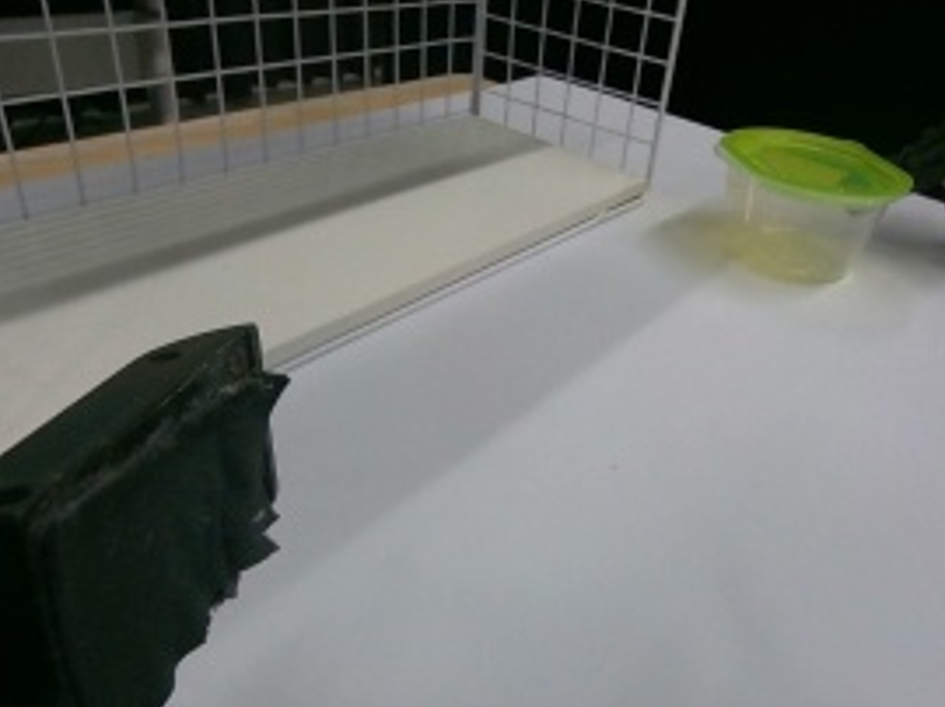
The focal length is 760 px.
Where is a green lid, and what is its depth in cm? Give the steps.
Position in the image: (817, 166)
Edge pixels: (717, 150), (911, 183)
Apparent size = sqrt((911 - 717)**2 + (183 - 150)**2) = 197 px
True size ~ 11.0 cm
Depth = focal length * true size / apparent size = 760 * 11.0 / 197 = 42.4 cm
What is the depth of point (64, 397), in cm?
25.1
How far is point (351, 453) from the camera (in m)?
0.269
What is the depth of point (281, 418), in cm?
28.0
